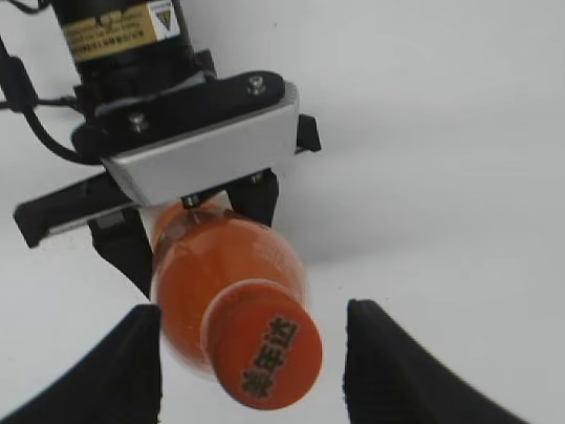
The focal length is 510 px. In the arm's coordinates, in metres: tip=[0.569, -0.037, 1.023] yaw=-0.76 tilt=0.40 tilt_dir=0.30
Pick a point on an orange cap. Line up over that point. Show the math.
Orange cap: pixel (263, 346)
Spot straight below the gripper: (257, 340)
Gap right in the image ~ 0.001 m
Gap up in the image ~ -0.001 m
Image right, in the arm's axes = (cos(yaw), sin(yaw)) = (cos(-0.76), sin(-0.76)) = (0.725, -0.689)
Image up, in the arm's axes = (-sin(yaw), cos(yaw)) = (0.689, 0.725)
Move = gap right * image right + gap up * image up = 0.001 * (0.725, -0.689) + (-0.001) * (0.689, 0.725) = (0.000, -0.001) m
Target = tip + move = (0.569, -0.037) + (0.000, -0.001) = (0.569, -0.038) m
Distance to move = sqrt(0.000**2 + (-0.001)**2) = 0.001 m
Lined up to begin with (within 0.02 m)? 0.001 < 0.02, so yes
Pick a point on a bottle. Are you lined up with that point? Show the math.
Bottle: pixel (219, 254)
Spot straight below the gripper: (257, 340)
Gap right in the image ~ -0.002 m
Gap up in the image ~ 0.015 m
Image right, in the arm's axes = (cos(yaw), sin(yaw)) = (cos(-0.76), sin(-0.76)) = (0.725, -0.689)
Image up, in the arm's axes = (-sin(yaw), cos(yaw)) = (0.689, 0.725)
Move = gap right * image right + gap up * image up = -0.002 * (0.725, -0.689) + 0.015 * (0.689, 0.725) = (0.009, 0.012) m
Target = tip + move = (0.569, -0.037) + (0.009, 0.012) = (0.578, -0.025) m
Distance to move = sqrt(0.009**2 + 0.012**2) = 0.015 m
Lined up (within 0.02 m)? 0.015 < 0.02, so yes
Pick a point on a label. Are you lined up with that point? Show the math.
Label: pixel (142, 25)
Spot straight below the gripper: (257, 340)
Gap right in the image ~ -0.024 m
Gap up in the image ~ 0.101 m
Image right, in the arm's axes = (cos(yaw), sin(yaw)) = (cos(-0.76), sin(-0.76)) = (0.725, -0.689)
Image up, in the arm's axes = (-sin(yaw), cos(yaw)) = (0.689, 0.725)
Move = gap right * image right + gap up * image up = -0.024 * (0.725, -0.689) + 0.101 * (0.689, 0.725) = (0.052, 0.090) m
Target = tip + move = (0.569, -0.037) + (0.052, 0.090) = (0.621, 0.053) m
Distance to move = sqrt(0.052**2 + 0.090**2) = 0.104 m
Lined up (within 0.02 m)? 0.104 >= 0.02, so no
